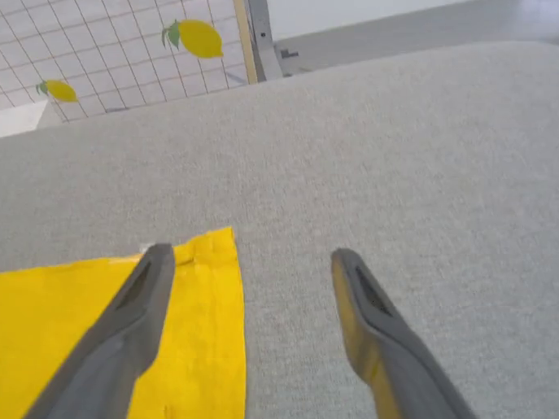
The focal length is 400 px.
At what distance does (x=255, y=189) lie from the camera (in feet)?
0.945

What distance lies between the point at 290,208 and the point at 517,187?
14.5cm

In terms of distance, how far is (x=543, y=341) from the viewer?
206 millimetres

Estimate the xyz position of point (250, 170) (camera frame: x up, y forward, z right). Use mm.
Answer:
(29, 303, -22)

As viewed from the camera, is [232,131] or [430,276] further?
[232,131]

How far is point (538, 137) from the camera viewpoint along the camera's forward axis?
304mm

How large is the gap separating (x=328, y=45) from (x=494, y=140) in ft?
2.868

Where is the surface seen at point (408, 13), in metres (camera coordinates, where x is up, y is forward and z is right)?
(0.481, 1.027, 0.313)

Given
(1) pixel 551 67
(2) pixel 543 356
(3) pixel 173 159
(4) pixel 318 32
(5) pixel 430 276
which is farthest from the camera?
(4) pixel 318 32

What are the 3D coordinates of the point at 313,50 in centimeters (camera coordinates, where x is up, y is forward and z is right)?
(41.4, 107.4, 8.8)

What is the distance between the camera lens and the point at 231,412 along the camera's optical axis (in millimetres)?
187

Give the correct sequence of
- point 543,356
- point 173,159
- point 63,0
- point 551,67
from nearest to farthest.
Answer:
point 543,356, point 173,159, point 551,67, point 63,0

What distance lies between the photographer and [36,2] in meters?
0.718

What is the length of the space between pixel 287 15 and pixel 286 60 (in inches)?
5.01

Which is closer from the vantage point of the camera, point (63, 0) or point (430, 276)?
point (430, 276)

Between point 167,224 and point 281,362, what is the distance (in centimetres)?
12.4

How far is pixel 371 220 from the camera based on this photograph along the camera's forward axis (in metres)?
0.260

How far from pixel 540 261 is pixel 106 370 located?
24.3cm

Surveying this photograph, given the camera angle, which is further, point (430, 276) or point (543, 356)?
point (430, 276)

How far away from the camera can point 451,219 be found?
0.844ft

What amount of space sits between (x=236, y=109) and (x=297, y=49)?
78.5cm

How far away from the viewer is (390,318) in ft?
0.275

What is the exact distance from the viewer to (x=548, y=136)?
0.305m
